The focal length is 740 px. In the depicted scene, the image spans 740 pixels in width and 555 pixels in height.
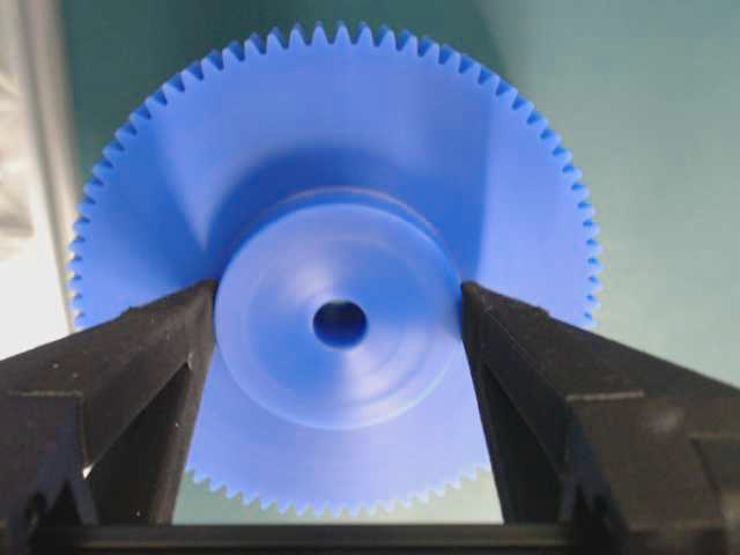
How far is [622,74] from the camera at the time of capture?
7.78 inches

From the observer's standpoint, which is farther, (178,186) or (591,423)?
(178,186)

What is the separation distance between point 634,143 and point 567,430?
132 millimetres

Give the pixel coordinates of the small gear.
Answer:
(338, 318)

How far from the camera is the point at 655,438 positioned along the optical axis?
0.09 meters

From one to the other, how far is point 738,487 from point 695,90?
0.15 metres

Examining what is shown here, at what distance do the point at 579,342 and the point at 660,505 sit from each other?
0.140 ft

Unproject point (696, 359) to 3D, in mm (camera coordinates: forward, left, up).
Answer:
(232, -107, -27)

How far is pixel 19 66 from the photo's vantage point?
7.43 inches

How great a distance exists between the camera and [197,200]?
163mm

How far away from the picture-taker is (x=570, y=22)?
0.629 ft

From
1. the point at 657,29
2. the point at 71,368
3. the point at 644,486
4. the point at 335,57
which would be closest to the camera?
the point at 644,486

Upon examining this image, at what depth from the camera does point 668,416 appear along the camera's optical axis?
0.295ft

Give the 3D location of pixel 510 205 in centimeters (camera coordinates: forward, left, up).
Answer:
(16.7, -3.5, 1.5)

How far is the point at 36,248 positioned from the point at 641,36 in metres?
0.17

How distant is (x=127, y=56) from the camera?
0.635 feet

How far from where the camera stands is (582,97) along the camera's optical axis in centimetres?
20.0

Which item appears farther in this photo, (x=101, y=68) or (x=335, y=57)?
(x=101, y=68)
